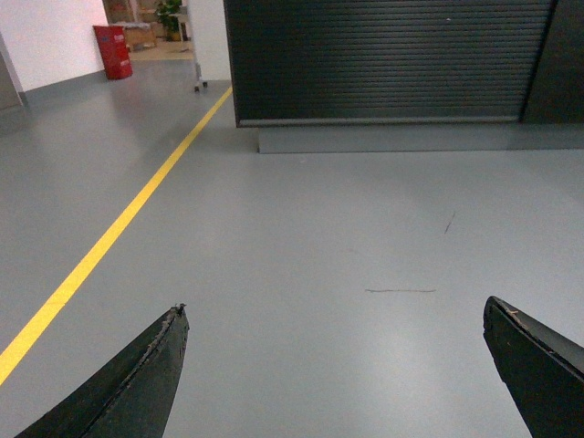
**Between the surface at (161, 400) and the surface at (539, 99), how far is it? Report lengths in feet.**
6 feet.

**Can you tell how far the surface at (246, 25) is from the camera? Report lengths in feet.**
5 feet.

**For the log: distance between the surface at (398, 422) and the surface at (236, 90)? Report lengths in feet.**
5 feet.

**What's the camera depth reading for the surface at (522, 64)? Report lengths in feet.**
5 feet.

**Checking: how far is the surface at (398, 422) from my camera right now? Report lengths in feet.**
2 feet.

